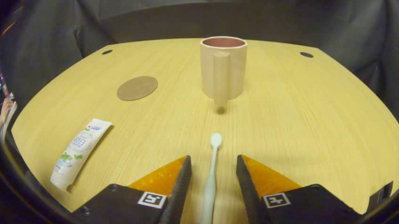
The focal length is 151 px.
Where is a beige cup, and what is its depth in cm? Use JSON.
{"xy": [222, 68], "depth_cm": 18.4}
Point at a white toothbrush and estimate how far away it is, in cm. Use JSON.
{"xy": [210, 193], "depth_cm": 11.3}
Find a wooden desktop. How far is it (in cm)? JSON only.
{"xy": [313, 118], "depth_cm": 20.6}
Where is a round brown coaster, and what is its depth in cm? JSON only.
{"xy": [138, 88], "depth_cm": 27.2}
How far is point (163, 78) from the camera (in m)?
0.304
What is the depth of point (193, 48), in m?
0.482
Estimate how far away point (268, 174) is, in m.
0.101
